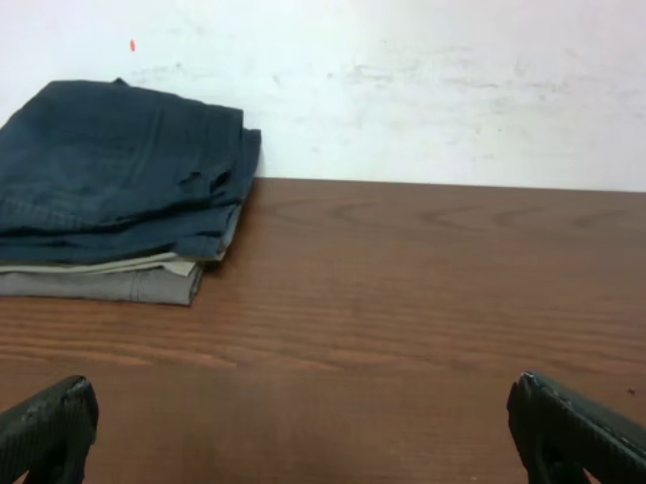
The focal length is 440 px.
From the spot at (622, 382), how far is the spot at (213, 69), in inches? It's about 20.2 inches.
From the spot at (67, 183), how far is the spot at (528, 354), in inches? It's about 16.5 inches.
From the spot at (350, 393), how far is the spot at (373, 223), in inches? It's about 9.9 inches.
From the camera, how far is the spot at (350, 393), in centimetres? Maybe 30.5 centimetres.
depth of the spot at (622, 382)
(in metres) 0.335 metres or so.
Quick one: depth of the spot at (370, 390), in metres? I'd estimate 0.309 metres.
